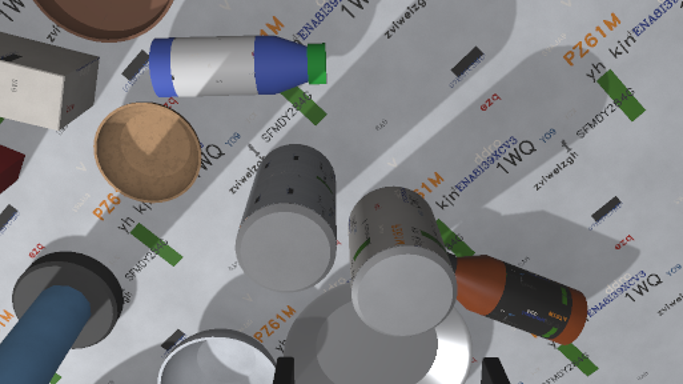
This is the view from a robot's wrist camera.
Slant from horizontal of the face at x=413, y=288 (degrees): 0 deg
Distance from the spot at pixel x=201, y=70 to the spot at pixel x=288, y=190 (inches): 4.2 in
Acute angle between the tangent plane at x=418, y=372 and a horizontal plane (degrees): 2 deg
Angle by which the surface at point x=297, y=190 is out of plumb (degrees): 0 deg
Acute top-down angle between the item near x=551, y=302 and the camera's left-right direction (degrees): 23 deg
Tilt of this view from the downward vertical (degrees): 24 deg
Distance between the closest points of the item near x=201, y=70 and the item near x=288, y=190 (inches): 1.8 in
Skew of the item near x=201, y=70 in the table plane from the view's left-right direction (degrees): 1 deg
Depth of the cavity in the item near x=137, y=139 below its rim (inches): 0.9 in
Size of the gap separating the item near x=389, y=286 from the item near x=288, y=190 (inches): 0.8 in
